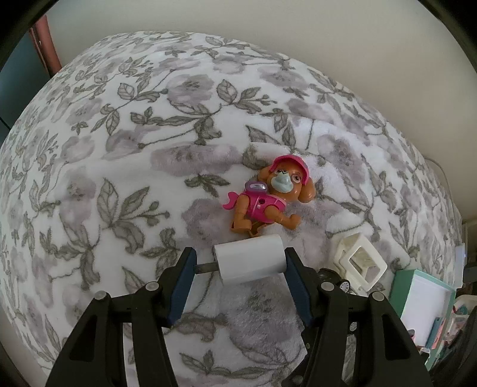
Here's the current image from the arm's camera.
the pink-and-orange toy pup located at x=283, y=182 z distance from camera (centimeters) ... 13.3
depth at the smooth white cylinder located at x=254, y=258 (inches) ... 4.2
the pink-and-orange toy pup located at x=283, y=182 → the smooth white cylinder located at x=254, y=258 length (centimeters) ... 6.1
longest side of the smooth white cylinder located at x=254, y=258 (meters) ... 0.041
